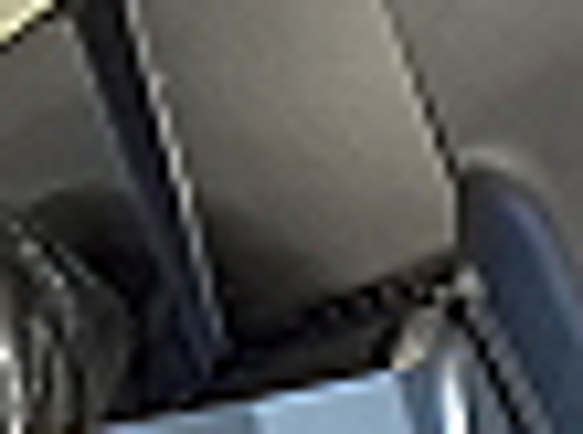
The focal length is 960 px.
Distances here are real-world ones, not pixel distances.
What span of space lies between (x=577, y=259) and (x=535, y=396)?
2.42 inches

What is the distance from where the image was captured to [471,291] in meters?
0.41

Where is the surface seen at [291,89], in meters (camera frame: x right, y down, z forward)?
(0.001, -0.071, 0.531)

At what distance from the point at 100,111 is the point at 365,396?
27.3 centimetres

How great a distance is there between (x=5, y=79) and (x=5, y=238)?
0.19 meters

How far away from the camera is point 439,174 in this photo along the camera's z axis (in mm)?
475

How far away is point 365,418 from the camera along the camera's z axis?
378 mm

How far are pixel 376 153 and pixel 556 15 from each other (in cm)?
12.9

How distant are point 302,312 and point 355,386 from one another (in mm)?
162

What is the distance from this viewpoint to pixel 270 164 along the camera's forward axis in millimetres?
544

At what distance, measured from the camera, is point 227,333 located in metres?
0.57

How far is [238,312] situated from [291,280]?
42mm

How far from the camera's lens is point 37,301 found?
0.43 meters

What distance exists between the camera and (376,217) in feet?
1.66

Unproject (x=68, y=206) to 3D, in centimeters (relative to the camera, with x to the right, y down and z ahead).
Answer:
(-13.3, -0.7, 59.2)

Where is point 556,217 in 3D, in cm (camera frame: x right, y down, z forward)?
(11.6, 0.0, 41.3)

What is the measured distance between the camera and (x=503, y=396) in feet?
1.34

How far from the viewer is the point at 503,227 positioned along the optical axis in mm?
416
